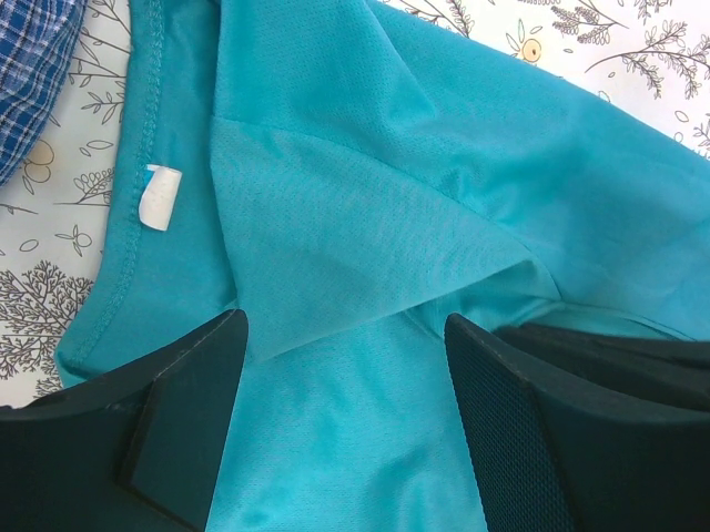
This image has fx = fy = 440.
[request] lateral offset of the teal t-shirt near (391,176) from the gripper fingers in inches? Answer in JSON. Use signs: + is left.
[reply] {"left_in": -0.8}
[request] Is the gripper going to be short of the teal t-shirt near (391,176) even after moving 3.4 in in the direction it points? Answer in JSON.
[reply] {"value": false}
